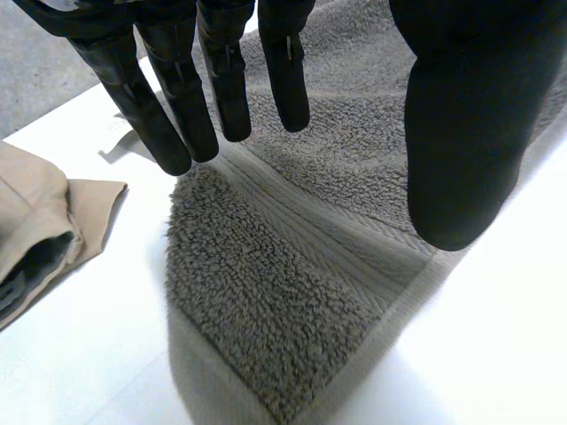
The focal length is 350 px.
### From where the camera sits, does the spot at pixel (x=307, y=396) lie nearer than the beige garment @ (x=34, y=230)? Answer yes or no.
yes

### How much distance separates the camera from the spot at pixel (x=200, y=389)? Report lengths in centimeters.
13.4

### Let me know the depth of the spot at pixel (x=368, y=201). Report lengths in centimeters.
17.2

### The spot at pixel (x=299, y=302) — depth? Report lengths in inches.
5.8

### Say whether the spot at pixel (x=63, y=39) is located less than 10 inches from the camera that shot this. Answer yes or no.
no

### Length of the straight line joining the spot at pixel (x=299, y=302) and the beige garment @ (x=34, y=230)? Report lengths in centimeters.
15.5

